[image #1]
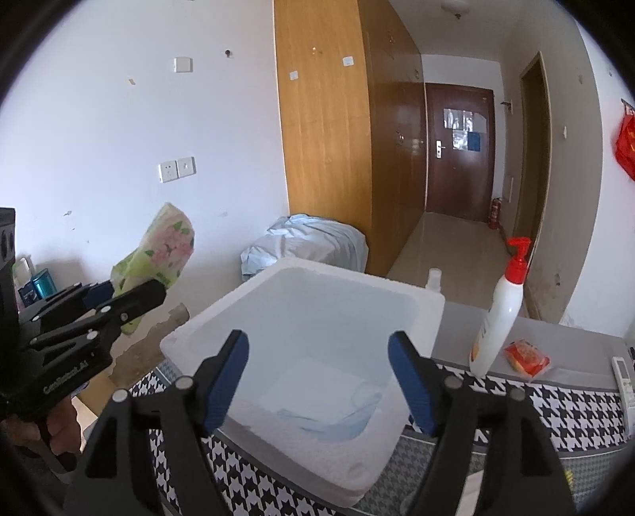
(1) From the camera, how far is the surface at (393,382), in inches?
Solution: approximately 4.7 inches
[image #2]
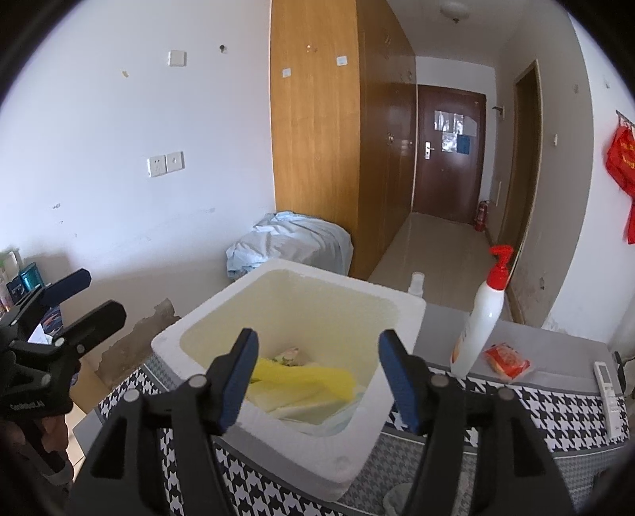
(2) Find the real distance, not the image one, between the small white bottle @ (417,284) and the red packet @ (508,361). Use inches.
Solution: approximately 7.9 inches
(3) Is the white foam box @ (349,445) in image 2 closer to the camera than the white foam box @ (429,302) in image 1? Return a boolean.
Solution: true
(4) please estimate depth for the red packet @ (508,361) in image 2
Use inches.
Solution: approximately 10.3 inches
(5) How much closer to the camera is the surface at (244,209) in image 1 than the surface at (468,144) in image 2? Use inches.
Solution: 51.0 inches
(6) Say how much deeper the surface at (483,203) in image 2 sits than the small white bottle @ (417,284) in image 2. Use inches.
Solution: approximately 92.8 inches
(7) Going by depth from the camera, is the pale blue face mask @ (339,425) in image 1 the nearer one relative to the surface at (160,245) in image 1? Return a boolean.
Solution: false
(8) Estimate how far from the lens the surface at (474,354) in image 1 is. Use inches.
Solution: approximately 10.4 inches
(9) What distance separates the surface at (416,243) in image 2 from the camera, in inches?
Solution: approximately 95.3 inches
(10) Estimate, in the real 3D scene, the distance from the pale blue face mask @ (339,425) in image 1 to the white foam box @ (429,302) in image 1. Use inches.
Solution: approximately 6.3 inches
